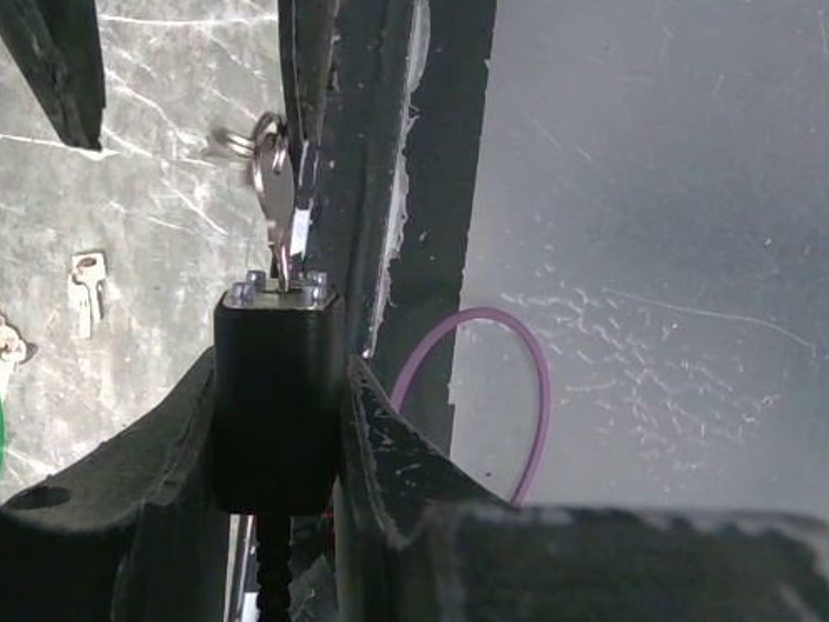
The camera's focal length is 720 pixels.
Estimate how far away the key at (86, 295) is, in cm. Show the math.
Actual size ≈ 5.2 cm
Opposite edges: (86, 252), (86, 337)
Apparent size = 337 - 252 = 85 px
Distance = focal length × actual size / apparent size = 720 × 5.2 / 85 = 44.0 cm
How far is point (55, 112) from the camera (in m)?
0.113
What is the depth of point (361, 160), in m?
0.466
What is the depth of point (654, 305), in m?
0.514
